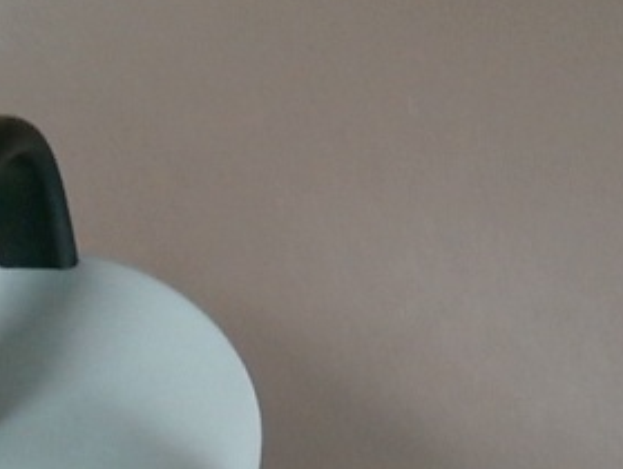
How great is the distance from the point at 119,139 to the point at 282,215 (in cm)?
8.6

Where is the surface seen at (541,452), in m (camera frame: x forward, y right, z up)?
(0.469, 0.126, -0.120)

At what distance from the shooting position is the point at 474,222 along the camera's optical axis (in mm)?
450

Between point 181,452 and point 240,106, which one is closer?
point 181,452

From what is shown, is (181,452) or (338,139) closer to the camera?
(181,452)

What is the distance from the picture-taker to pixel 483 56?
44.4 centimetres

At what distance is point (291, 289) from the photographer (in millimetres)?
431

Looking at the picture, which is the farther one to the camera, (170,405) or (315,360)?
(315,360)

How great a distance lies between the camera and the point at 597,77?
1.507 feet

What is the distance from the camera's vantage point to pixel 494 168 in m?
0.450

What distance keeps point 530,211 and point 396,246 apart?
0.246ft

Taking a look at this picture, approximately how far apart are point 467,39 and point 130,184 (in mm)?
182

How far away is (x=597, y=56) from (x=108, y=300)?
368 mm

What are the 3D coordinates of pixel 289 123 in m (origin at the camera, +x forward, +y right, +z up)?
(0.425, -0.011, 0.053)

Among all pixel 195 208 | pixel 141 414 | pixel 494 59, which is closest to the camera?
pixel 141 414

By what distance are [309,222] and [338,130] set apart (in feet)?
0.154

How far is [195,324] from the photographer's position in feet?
0.559

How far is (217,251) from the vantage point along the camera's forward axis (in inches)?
16.58

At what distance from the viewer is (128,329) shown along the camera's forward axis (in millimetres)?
153

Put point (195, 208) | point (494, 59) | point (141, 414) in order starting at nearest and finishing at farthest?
point (141, 414), point (195, 208), point (494, 59)

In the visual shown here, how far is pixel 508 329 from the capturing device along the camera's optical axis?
0.459 meters

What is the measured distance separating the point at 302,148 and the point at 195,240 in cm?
6.9

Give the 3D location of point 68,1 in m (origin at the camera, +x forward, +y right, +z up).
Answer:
(0.397, -0.110, 0.105)
